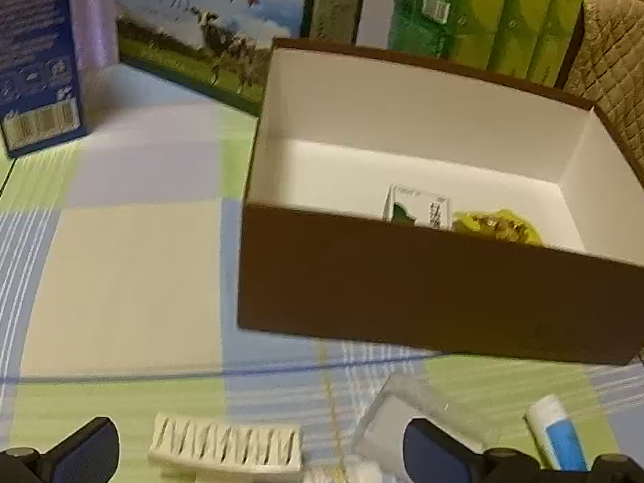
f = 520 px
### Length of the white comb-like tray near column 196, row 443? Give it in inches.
3.2in, roughly.

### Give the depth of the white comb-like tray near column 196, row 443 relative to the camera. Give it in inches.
The white comb-like tray near column 196, row 443 sits about 10.7in away.

